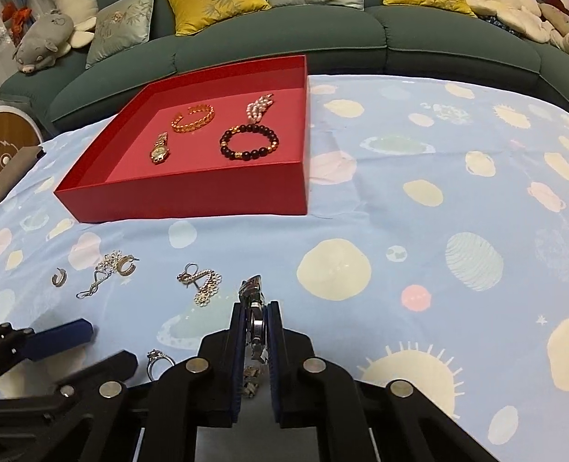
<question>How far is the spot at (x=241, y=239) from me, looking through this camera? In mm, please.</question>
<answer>201 mm</answer>
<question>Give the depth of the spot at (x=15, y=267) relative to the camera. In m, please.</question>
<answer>0.218 m</answer>
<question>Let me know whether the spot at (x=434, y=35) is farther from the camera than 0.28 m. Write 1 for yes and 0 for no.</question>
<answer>1</answer>
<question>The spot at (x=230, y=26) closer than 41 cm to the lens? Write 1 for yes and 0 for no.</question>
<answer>0</answer>
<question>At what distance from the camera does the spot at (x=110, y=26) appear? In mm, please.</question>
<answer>914 mm</answer>
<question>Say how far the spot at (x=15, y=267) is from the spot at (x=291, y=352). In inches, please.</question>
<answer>13.5 in</answer>
